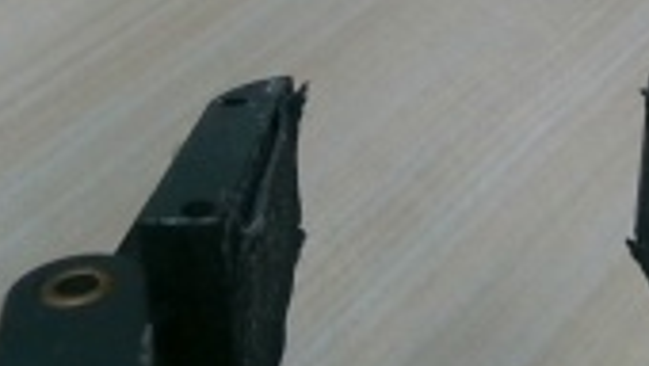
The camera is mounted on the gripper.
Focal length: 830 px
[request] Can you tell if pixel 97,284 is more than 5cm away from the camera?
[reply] Yes.
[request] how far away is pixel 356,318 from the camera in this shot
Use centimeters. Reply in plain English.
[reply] Roughly 16.4cm.
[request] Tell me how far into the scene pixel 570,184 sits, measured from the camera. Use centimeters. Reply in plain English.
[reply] Maybe 17.7cm.
